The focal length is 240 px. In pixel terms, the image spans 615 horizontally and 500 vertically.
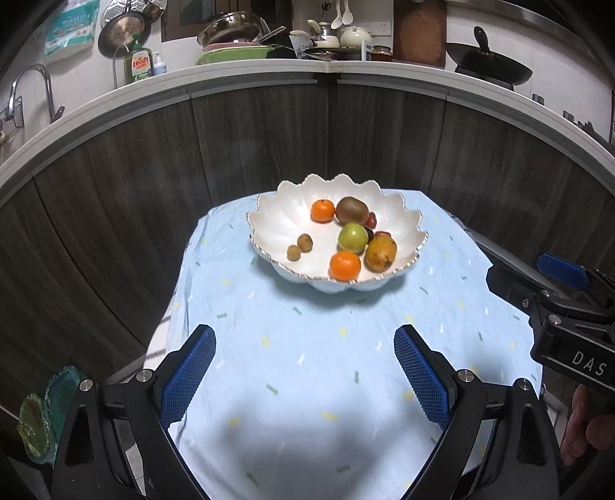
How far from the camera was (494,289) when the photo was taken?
108 mm

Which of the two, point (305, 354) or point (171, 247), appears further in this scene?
point (171, 247)

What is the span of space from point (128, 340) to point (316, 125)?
0.906 meters

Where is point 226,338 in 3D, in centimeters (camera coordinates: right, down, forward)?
(-9.7, 9.6, 27.5)

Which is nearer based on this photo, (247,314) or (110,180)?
(247,314)

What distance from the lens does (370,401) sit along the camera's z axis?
214mm

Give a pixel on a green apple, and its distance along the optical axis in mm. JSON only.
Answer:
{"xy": [353, 237], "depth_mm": 352}

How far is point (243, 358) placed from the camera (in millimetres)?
256

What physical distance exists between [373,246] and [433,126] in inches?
15.65

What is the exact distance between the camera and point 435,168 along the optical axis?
1.676 ft

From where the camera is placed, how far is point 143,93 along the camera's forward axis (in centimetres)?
29.1

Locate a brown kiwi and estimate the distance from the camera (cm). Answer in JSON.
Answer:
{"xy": [352, 210], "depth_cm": 40.2}

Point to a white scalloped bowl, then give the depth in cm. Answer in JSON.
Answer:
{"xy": [277, 215], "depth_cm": 41.8}

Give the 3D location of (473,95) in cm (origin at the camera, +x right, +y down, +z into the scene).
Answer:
(38.0, -37.2, 32.5)

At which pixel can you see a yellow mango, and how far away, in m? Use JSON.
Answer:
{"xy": [381, 253], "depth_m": 0.326}

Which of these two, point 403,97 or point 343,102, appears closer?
point 403,97

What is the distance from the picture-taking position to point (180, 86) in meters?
0.342

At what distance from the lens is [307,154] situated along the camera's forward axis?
71.3cm

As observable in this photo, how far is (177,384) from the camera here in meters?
0.068

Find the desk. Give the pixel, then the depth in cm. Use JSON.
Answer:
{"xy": [308, 365], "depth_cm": 25.1}

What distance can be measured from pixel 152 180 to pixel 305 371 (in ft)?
1.610

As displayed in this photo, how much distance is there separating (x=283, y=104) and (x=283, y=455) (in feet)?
2.394
